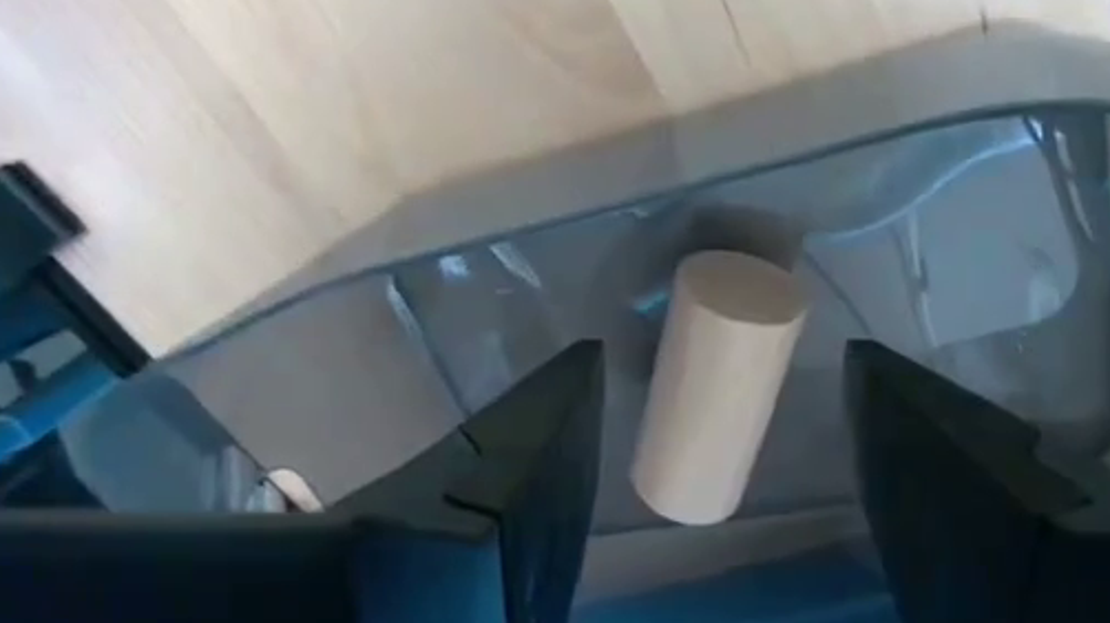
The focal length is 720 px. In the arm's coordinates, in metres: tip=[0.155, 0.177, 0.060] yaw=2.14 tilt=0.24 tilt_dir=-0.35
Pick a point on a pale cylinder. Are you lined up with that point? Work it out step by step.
Pale cylinder: pixel (732, 328)
Going straight down, the gripper lands at: (755, 192)
Offset right in the picture: about -0.001 m
Offset up in the picture: about -0.015 m
Picture right, in the arm's axes = (cos(yaw), sin(yaw)) = (cos(2.14), sin(2.14)) = (-0.539, 0.842)
Picture up, in the arm's axes = (-sin(yaw), cos(yaw)) = (-0.842, -0.539)
Move = offset right * picture right + offset up * picture up = -0.001 * (-0.539, 0.842) + (-0.015) * (-0.842, -0.539) = (0.013, 0.007) m
New position = tip + move = (0.155, 0.177) + (0.013, 0.007) = (0.168, 0.184) m
Distance to move = sqrt(0.013^2 + 0.007^2) = 0.015 m
Lined up (within 0.02 m)? 0.015 < 0.02, so yes
